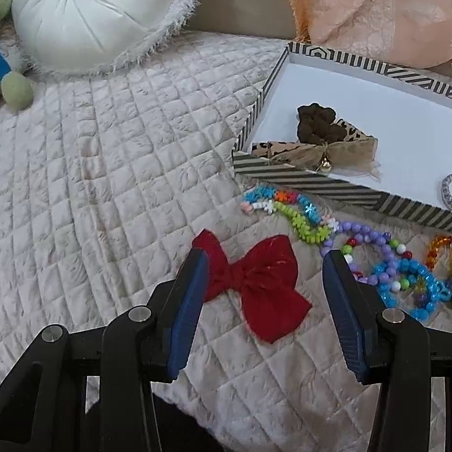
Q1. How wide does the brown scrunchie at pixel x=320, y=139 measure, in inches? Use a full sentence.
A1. The width of the brown scrunchie at pixel x=320, y=139 is 1.8 inches.

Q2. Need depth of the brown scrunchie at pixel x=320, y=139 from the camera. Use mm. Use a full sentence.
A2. The distance between the lens and the brown scrunchie at pixel x=320, y=139 is 317 millimetres.

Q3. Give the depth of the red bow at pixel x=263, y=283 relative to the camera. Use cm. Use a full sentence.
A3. The distance between the lens and the red bow at pixel x=263, y=283 is 22.7 centimetres.

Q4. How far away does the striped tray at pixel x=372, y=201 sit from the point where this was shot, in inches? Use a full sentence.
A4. Along the camera's viewing axis, the striped tray at pixel x=372, y=201 is 10.9 inches out.

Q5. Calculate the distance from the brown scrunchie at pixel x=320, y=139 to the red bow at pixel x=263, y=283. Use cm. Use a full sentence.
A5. The 3D distance between the brown scrunchie at pixel x=320, y=139 and the red bow at pixel x=263, y=283 comes to 16.4 centimetres.

